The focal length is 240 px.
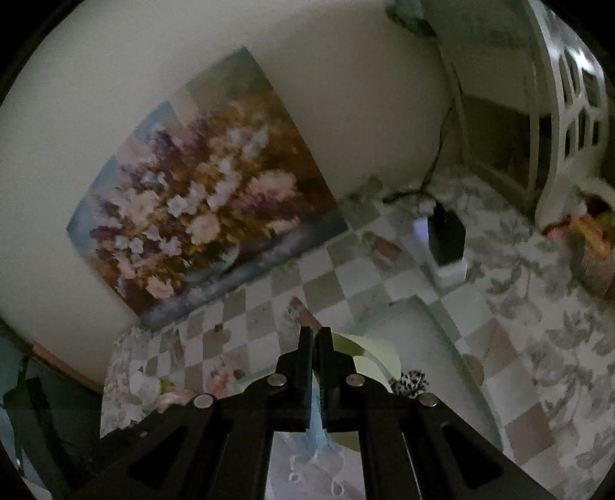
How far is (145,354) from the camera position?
512mm

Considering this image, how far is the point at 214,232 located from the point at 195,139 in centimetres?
18.3

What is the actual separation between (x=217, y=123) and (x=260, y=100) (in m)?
0.081

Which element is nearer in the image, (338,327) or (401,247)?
(338,327)

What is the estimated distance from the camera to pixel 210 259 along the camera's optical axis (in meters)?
0.455

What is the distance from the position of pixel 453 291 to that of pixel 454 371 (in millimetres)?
115

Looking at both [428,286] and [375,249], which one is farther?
[375,249]

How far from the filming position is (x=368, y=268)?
1.217 ft

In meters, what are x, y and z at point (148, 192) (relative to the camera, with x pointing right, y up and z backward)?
(-0.312, 0.150, -0.357)

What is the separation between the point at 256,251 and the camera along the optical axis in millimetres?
455

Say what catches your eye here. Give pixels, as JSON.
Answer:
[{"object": "green cloth", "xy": [378, 356]}]

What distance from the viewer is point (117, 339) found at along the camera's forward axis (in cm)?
66.4

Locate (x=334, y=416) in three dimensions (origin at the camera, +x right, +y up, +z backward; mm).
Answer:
(8, -47, -65)

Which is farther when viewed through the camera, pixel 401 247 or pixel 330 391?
pixel 401 247

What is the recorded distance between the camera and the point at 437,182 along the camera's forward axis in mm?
419

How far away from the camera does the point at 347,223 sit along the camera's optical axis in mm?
459

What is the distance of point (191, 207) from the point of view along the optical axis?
0.390 metres

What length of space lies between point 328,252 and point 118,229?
45.9cm
